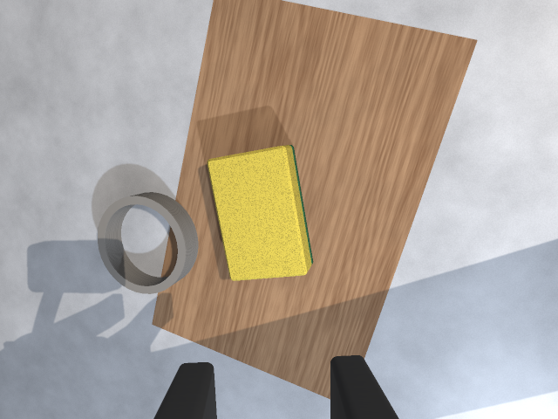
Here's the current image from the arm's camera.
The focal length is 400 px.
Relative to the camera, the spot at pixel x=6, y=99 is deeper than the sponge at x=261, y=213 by 3.3 inches.
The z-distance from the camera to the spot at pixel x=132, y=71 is 13.9 inches.
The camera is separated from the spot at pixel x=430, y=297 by 12.5 inches.
